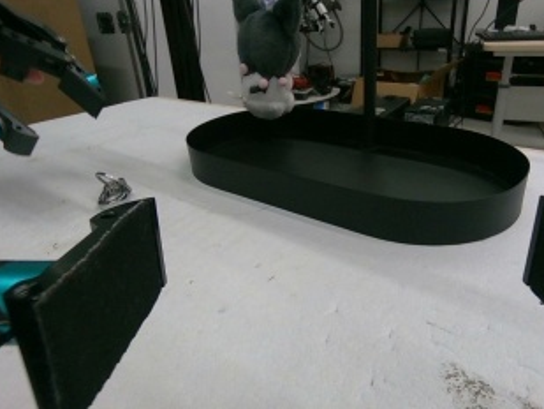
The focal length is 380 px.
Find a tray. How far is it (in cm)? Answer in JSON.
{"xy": [460, 217], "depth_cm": 21.8}
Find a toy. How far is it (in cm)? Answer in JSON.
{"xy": [266, 46], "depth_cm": 34.8}
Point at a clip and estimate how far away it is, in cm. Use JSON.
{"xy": [110, 187], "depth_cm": 31.1}
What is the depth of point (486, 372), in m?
0.148
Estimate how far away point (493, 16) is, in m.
2.622
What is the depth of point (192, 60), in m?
1.434
